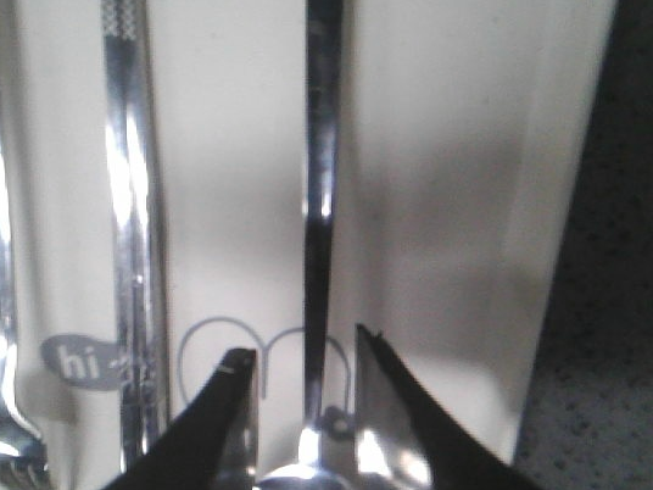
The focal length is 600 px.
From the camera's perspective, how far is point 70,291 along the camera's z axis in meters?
0.162

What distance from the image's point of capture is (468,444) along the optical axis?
0.264 feet

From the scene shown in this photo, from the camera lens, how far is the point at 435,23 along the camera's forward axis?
0.122 meters

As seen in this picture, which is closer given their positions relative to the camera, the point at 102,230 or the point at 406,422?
the point at 406,422

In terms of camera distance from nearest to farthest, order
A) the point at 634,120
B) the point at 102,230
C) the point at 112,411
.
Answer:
the point at 634,120, the point at 102,230, the point at 112,411

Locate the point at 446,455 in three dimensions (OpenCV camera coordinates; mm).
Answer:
(15, 26, 77)

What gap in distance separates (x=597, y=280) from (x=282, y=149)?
0.251 ft

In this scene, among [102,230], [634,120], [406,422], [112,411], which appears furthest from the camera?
[112,411]

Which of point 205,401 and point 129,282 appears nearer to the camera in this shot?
point 205,401

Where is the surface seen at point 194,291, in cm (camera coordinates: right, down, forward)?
(-3.5, 1.2, 15.6)

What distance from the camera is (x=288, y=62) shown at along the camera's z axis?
130 mm

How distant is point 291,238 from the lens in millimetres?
145

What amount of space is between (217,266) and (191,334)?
0.022 meters

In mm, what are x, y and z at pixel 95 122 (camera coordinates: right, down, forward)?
(-56, -30, 142)

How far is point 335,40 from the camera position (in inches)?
4.91

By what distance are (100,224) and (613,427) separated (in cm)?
13.6

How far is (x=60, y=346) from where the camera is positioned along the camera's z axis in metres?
0.169

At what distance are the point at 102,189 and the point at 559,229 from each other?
0.356ft

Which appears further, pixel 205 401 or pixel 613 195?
pixel 613 195

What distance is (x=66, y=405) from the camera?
176mm

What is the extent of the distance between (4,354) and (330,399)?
9.4 cm

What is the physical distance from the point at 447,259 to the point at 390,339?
0.085 feet

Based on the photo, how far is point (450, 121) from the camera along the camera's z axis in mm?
129
